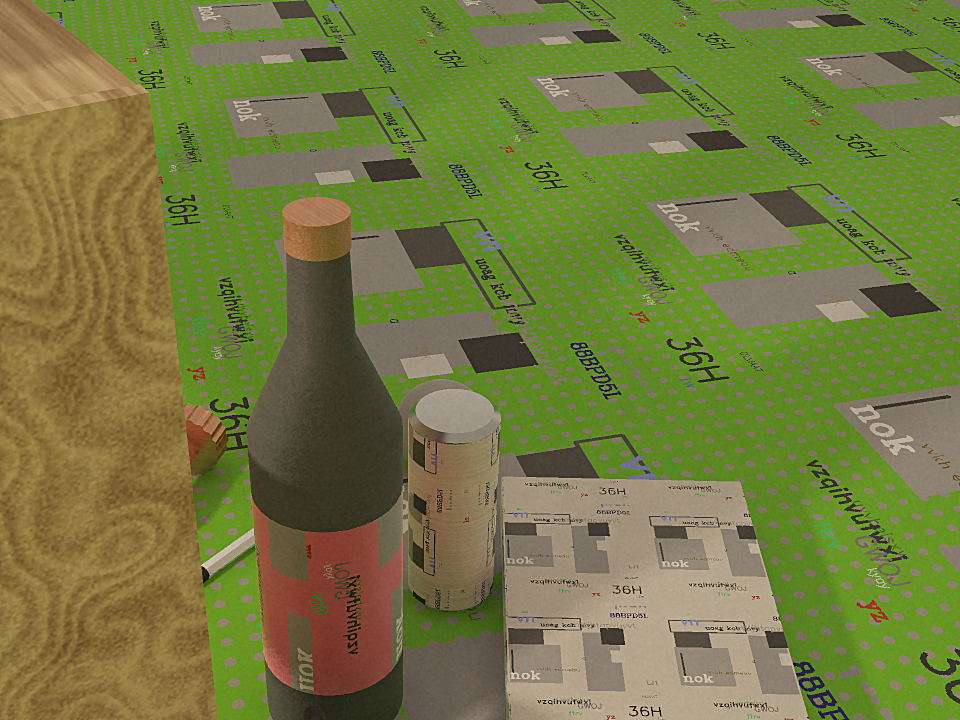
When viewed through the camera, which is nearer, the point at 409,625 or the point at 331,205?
the point at 331,205

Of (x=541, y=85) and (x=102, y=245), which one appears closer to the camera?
(x=102, y=245)

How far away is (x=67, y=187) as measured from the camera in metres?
0.421

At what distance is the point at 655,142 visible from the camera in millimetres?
1434

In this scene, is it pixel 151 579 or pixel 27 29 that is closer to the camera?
pixel 27 29

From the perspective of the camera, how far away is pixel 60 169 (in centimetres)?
41.6

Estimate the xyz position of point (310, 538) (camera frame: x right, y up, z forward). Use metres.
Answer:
(-0.081, -0.086, 0.618)

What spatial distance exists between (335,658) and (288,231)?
0.231 metres

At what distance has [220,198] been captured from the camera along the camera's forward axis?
127.6cm

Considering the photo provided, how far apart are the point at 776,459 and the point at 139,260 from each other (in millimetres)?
597

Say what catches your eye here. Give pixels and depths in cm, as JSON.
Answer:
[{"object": "can", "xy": [452, 498], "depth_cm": 73.5}]

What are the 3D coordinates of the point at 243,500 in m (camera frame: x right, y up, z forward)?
(-0.161, -0.095, 0.873)

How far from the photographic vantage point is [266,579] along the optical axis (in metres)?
0.650

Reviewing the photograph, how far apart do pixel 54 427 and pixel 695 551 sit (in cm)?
45.5

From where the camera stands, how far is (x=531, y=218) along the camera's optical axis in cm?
125.9

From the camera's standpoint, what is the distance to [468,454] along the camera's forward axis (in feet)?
2.363

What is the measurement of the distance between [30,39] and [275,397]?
7.93 inches

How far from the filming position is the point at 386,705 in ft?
2.294
